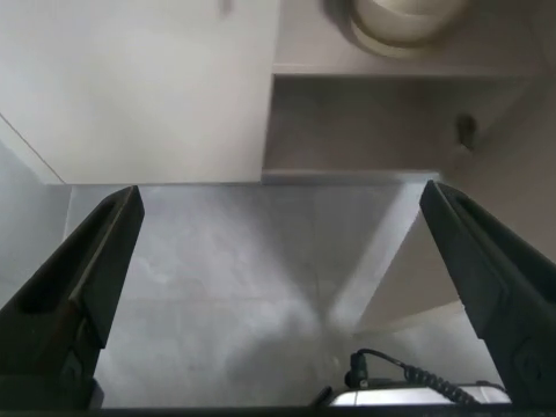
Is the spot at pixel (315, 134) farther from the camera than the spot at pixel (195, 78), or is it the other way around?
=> the spot at pixel (315, 134)
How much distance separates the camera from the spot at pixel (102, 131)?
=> 59.5 centimeters
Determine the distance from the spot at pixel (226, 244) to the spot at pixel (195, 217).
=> 9.9 centimeters
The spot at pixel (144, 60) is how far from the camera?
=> 47.5 centimeters
